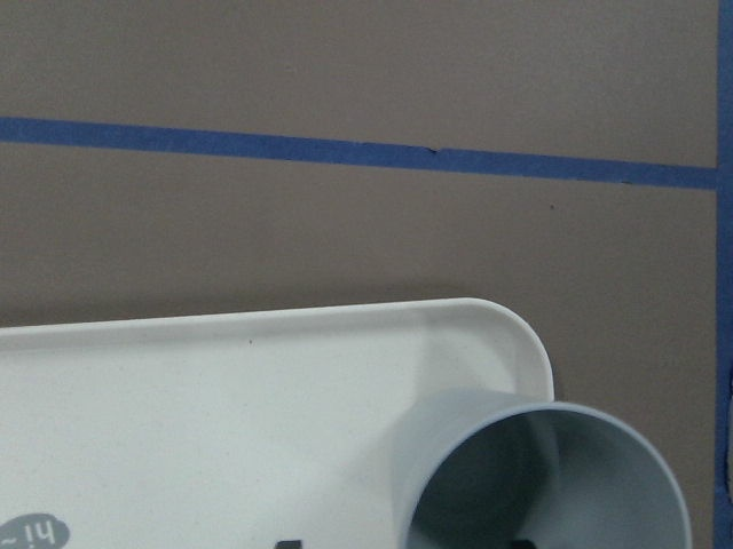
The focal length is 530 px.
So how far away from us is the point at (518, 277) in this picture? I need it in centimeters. ~22.5 cm
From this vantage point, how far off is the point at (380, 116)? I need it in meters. ~0.221 m
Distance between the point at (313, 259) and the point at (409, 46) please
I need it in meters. ~0.099 m
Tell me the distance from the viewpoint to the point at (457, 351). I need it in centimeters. ~21.5 cm
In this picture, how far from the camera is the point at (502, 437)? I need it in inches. ~8.5 in
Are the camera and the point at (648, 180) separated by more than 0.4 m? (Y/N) N
